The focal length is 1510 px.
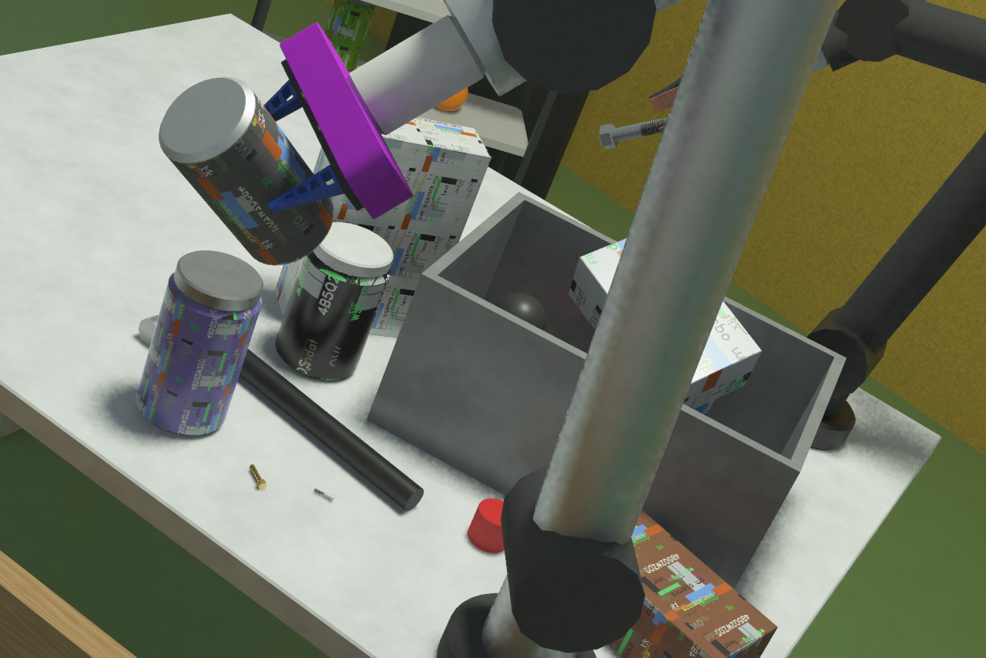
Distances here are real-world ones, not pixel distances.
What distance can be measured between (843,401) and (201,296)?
0.79m

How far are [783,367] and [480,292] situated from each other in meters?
0.33

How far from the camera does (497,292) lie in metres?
1.64

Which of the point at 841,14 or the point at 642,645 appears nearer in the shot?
the point at 642,645

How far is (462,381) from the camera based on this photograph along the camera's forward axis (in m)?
1.40

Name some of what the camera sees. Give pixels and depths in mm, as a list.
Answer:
- can (243, 169): 921 mm
- bolt (628, 132): 1725 mm

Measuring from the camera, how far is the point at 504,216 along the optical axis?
1.54 m

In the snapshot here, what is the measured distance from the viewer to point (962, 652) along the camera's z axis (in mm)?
3142

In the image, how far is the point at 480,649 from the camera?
3.896 ft

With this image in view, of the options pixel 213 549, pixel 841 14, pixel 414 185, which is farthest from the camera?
pixel 841 14

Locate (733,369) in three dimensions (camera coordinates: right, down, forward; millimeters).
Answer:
(222, 37, 1395)

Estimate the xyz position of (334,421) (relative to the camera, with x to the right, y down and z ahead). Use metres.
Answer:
(-0.146, 0.085, 1.393)

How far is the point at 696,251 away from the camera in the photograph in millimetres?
983

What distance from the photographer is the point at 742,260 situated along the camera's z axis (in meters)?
4.26

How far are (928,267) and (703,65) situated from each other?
75.2 centimetres

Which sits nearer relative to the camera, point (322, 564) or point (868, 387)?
point (322, 564)

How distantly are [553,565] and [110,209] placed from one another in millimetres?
757

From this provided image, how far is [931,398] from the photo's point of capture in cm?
398.9
